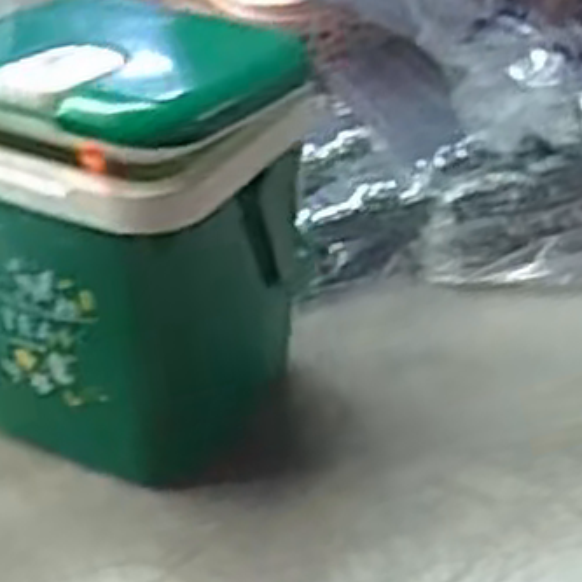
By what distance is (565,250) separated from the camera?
641 millimetres

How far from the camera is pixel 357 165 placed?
0.647 meters

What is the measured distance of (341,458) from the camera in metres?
0.527

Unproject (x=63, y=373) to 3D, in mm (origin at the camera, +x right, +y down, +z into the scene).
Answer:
(-87, 31, 493)

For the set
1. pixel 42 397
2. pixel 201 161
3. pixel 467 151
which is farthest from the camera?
pixel 467 151

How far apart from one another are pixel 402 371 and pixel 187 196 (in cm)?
16.7

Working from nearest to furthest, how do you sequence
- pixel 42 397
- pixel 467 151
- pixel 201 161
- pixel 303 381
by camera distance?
pixel 201 161 → pixel 42 397 → pixel 303 381 → pixel 467 151

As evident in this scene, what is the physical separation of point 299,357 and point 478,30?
7.38 inches

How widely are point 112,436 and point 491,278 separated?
0.731 ft

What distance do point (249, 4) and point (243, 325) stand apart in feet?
0.872

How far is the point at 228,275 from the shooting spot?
0.485 m

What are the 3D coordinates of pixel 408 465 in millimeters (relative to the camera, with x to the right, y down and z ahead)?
(47, 70, 525)

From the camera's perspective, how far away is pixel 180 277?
1.536ft

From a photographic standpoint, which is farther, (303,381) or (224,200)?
(303,381)

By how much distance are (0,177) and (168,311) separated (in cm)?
7.7

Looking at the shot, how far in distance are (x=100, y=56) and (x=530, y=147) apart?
0.823ft

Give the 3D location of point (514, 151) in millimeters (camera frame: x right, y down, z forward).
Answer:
(103, -64, 636)

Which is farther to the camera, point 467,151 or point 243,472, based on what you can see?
point 467,151

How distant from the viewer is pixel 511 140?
2.077 feet

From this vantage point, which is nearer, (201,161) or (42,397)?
(201,161)

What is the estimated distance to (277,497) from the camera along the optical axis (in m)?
0.507

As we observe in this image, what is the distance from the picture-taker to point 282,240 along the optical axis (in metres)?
0.523

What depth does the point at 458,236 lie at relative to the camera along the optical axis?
0.638 m
